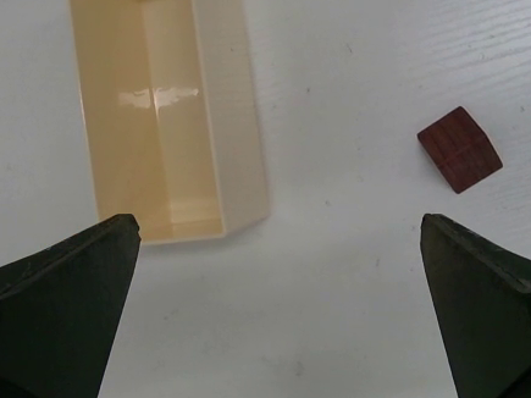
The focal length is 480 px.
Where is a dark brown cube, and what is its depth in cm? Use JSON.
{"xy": [454, 141], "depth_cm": 25.4}
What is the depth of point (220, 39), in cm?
25.3
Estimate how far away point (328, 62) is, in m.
0.28
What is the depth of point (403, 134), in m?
0.27
